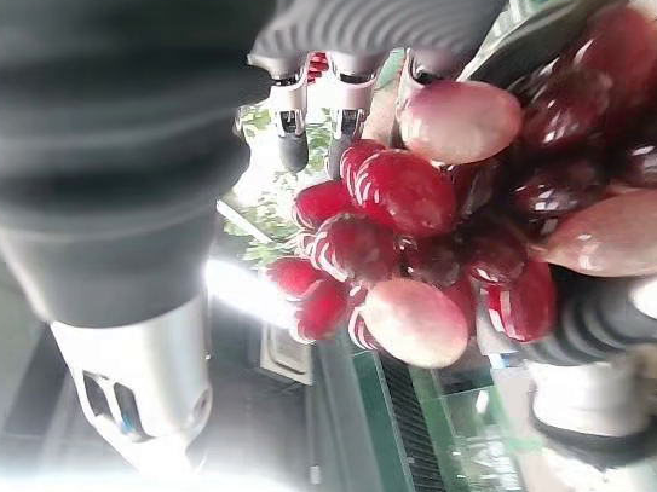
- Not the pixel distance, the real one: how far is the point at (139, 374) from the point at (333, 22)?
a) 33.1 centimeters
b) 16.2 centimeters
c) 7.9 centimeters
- c)
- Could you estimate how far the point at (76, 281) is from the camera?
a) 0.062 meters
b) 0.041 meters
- a)
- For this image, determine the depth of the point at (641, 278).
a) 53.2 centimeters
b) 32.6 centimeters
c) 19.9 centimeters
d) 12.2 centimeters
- d)
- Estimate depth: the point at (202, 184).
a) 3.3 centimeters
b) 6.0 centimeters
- b)
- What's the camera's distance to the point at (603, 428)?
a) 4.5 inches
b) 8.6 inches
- b)
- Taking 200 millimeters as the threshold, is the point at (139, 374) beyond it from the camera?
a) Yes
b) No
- b)
